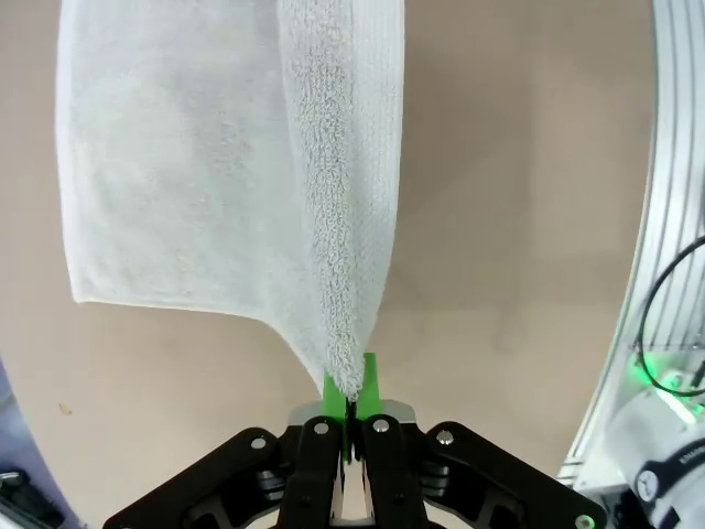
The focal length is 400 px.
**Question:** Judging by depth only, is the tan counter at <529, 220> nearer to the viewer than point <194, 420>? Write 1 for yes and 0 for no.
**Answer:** 1

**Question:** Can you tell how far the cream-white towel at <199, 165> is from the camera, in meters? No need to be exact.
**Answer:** The camera is 0.24 meters from the cream-white towel at <199, 165>.

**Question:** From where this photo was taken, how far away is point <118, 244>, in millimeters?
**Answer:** Maybe 261 millimeters.

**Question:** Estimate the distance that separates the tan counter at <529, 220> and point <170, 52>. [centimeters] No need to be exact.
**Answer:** Best guess: 25 centimeters.

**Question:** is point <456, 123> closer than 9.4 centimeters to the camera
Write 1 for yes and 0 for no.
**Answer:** 0

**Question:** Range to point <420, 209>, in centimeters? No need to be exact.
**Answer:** Close to 23 centimeters.

